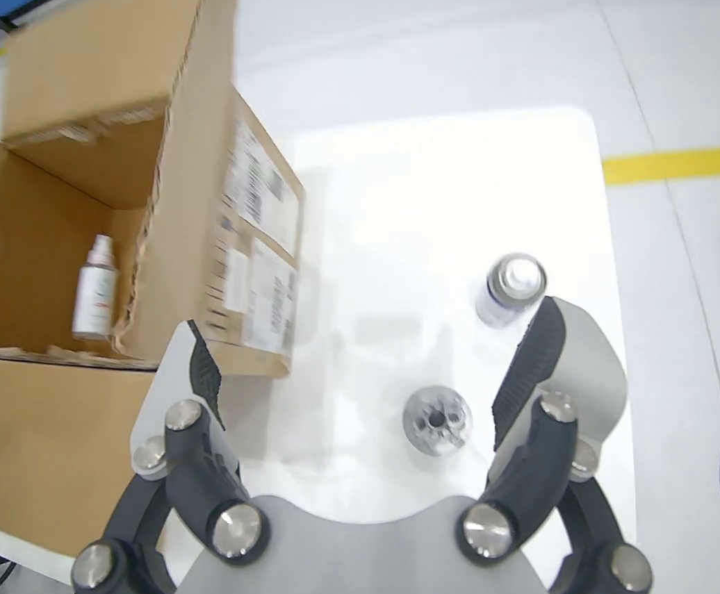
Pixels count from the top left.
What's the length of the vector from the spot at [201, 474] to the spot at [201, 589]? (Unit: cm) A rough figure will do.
2

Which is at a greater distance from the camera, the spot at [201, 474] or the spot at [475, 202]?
spot at [475, 202]

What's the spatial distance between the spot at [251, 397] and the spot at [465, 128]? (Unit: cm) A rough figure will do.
40

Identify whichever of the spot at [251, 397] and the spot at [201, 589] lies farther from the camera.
spot at [251, 397]

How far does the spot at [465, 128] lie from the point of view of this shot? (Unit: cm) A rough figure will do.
39

